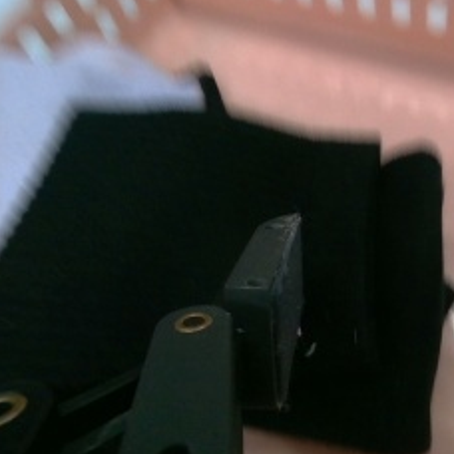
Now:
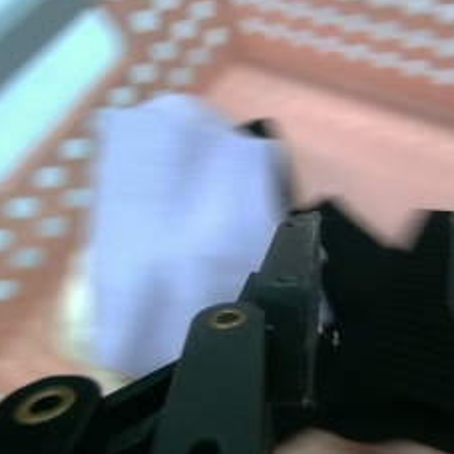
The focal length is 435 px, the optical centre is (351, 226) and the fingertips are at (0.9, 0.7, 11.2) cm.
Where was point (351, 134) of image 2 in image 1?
[301, 77]
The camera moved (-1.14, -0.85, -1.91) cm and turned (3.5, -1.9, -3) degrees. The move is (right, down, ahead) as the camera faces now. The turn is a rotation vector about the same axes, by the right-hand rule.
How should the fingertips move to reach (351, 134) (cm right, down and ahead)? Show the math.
Same point in image 1: (301, 77)
Lens distortion: small
Corrected for the turn = (301, 77) rotated by (-3.5, 1.9, 3) degrees = (323, 105)
Parallax in y = 105 - 134 = -29 px
Pixels from centre = 105 - 226 = -121 px
Depth = (focal length × move down - pixels from centre × move ahead) / parallax = (435 × (-0.85) - (-121) × (-1.91)) / (-29) = (-369.75 - 231.11) / (-29) = -600.86 / (-29) = 20.7 cm
Right of the camera = (x - centre x) × depth / focal length = (351 - 351) × 20.7 / 435 = 0.0 cm
Down from the camera = (y - centre y) × depth / focal length = (134 - 226) × 20.7 / 435 = -4.4 cm
Offset = (right, down, depth) - fingertips = (0.0, -4.4, 20.7) - (0.9, 0.7, 11.2) = (-0.9, -5.1, 9.5) cm
Between the fingers? no
